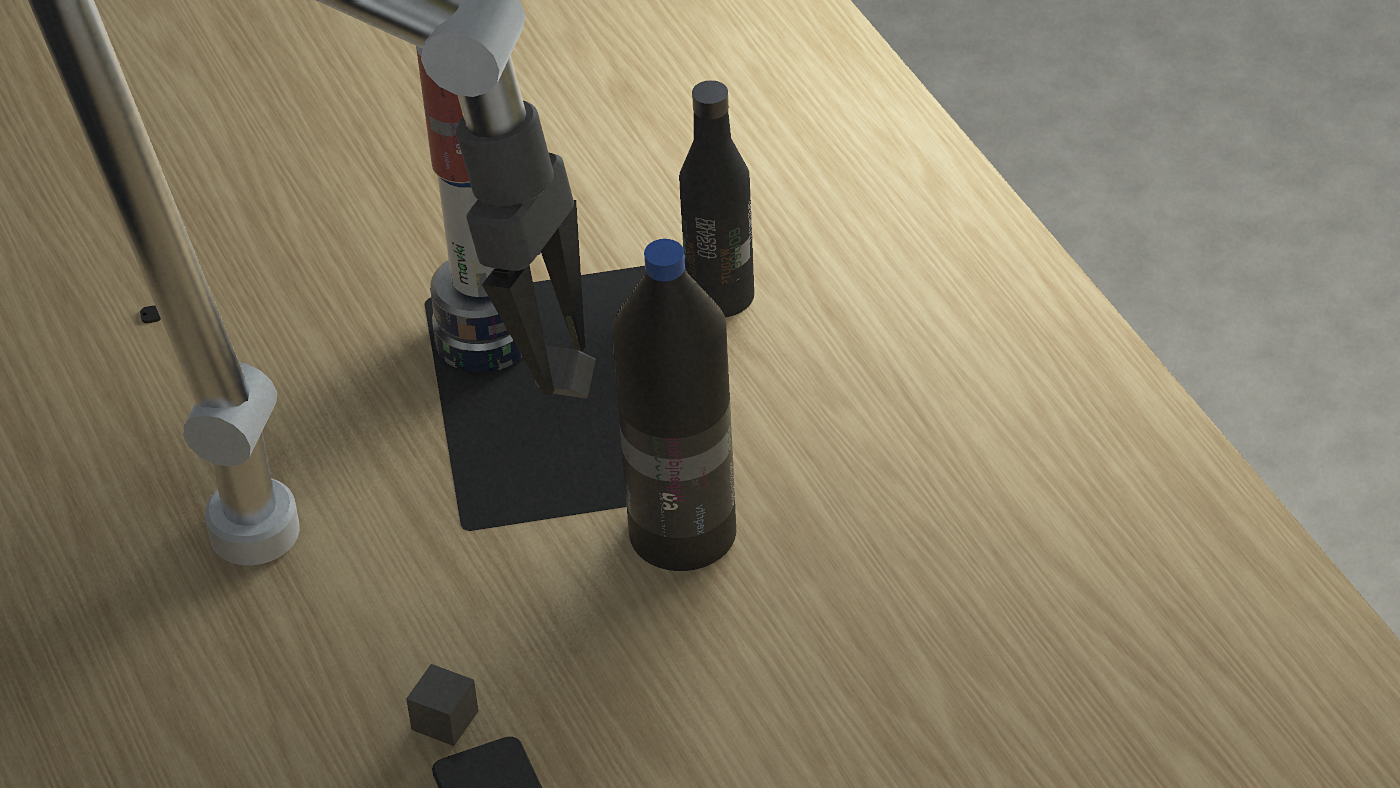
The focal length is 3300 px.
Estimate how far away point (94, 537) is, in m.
2.719
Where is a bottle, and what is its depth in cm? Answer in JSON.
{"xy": [717, 205], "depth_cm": 277.8}
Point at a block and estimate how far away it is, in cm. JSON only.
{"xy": [570, 371], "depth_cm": 245.6}
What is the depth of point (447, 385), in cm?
282.6
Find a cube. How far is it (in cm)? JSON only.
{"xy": [442, 704], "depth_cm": 252.9}
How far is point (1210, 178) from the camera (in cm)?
438.4
